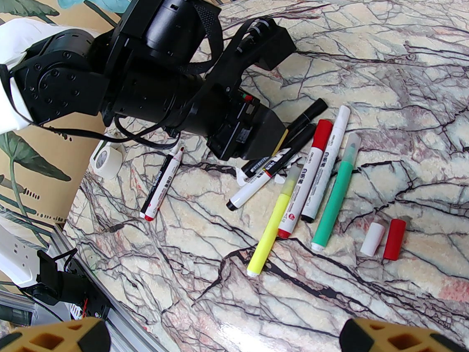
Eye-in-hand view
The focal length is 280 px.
To get to the yellow pen at pixel (272, 231), must the loose white cap at pixel (372, 238) move right or left in the picture?
Left

If you had to move the green pen at pixel (339, 190) by hand to line it up with the gripper, which sideways direction in the image would you move it?
Left

Toward the loose red cap at pixel (395, 239), how far does the loose white cap at pixel (372, 238) need to go in each camera direction: left/right, up/down, forward/back?
Right by 18 mm, then down by 0 mm, then back by 14 mm

